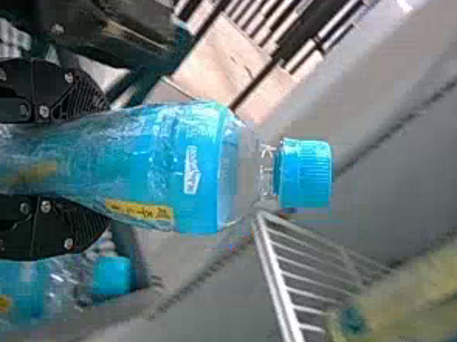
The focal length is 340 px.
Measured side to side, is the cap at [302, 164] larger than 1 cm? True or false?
true

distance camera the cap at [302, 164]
14.0 cm

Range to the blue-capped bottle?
12.8 cm

